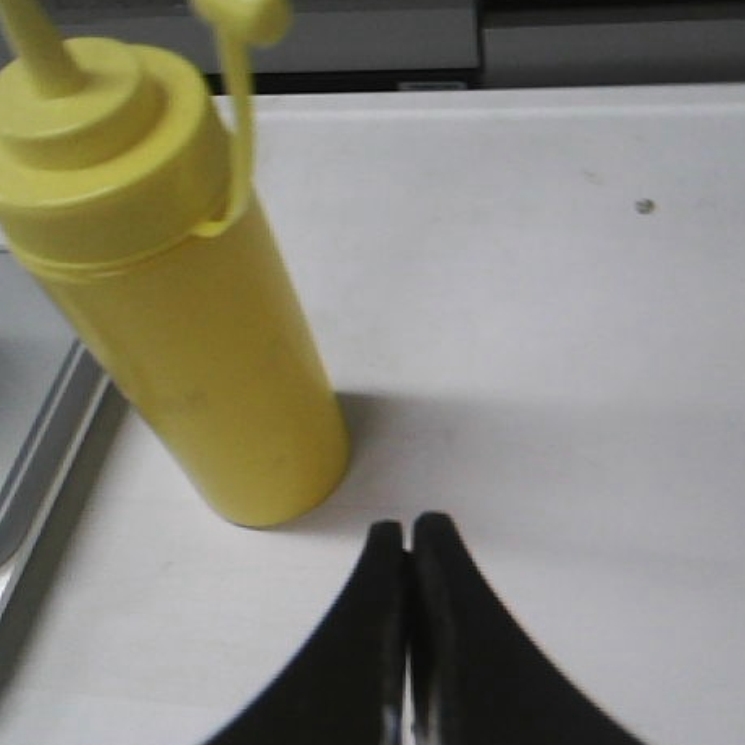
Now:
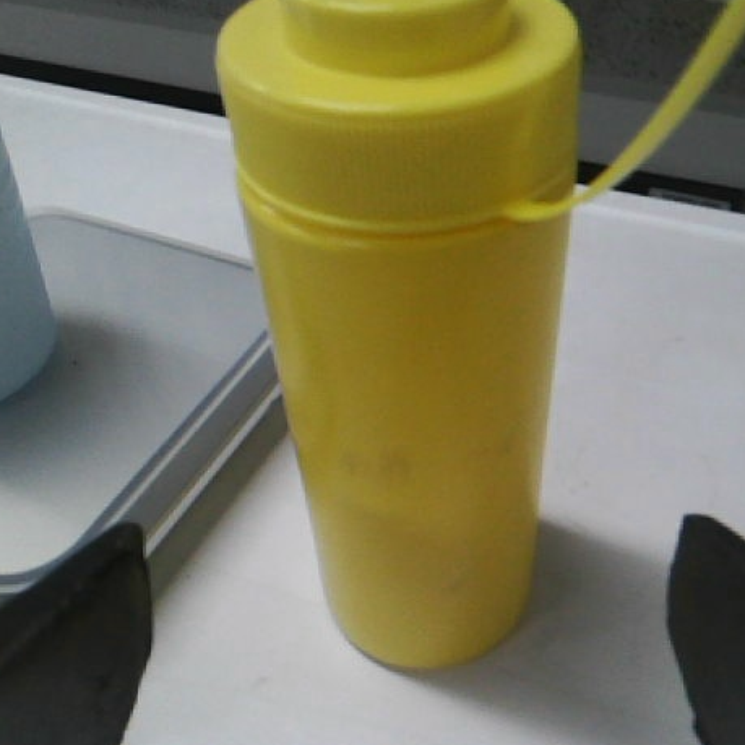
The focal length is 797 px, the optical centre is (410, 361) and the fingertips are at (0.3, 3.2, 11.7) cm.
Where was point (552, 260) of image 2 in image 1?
[250, 244]
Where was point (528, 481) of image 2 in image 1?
[307, 376]
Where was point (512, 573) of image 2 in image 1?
[322, 441]
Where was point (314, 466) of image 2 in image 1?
[147, 412]
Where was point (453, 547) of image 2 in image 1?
[265, 438]
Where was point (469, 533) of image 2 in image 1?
[272, 425]
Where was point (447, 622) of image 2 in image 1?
[285, 486]
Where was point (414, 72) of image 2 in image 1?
[100, 159]
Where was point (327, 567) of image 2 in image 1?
[188, 474]
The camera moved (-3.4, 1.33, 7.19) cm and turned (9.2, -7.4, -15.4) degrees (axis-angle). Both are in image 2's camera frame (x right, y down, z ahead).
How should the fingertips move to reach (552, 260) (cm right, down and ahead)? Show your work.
In image 1: (250, 244)
Lens distortion: small
With the camera's turn undone = (250, 244) rotated by (-9.2, 7.4, 15.4) degrees = (374, 349)
Disparity in x = 374 − 552 = -178 px
Pixels from centre = 374 − 410 = -36 px
Depth = (focal length × move right − pixels from centre × move ahead) / disparity = (797 × (-3.4) − (-36) × 7.19) / (-178) = (-2709.8 − (-258.84)) / (-178) = -2450.96 / (-178) = 13.8 cm
Right of the camera = (x − centre x) × depth / focal length = (552 − 410) × 13.8 / 797 = 2.5 cm
Down from the camera = (y − centre y) × depth / focal length = (260 − 361) × 13.8 / 797 = -1.7 cm
Offset = (right, down, depth) − fingertips = (2.5, -1.7, 13.8) − (0.3, 3.2, 11.7) = (2.2, -4.9, 2.1) cm
If I closed now, would that point be between the fingertips? no
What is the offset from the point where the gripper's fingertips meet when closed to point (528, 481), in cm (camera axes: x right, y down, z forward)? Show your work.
In image 1: (307, 376)
Lens distortion: small
With the camera's turn undone = (307, 376) rotated by (-9.2, 7.4, 15.4) degrees = (391, 489)
Disparity in x = 391 − 528 = -137 px
Pixels from centre = 391 − 410 = -19 px
Depth = (focal length × move right − pixels from centre × move ahead) / disparity = (797 × (-3.4) − (-19) × 7.19) / (-137) = (-2709.8 − (-136.61)) / (-137) = -2573.19 / (-137) = 18.8 cm
Right of the camera = (x − centre x) × depth / focal length = (528 − 410) × 18.8 / 797 = 2.8 cm
Down from the camera = (y − centre y) × depth / focal length = (481 − 361) × 18.8 / 797 = 2.8 cm
Offset = (right, down, depth) − fingertips = (2.8, 2.8, 18.8) − (0.3, 3.2, 11.7) = (2.5, -0.4, 7.1) cm
If I closed now, would that point be between the fingertips? no
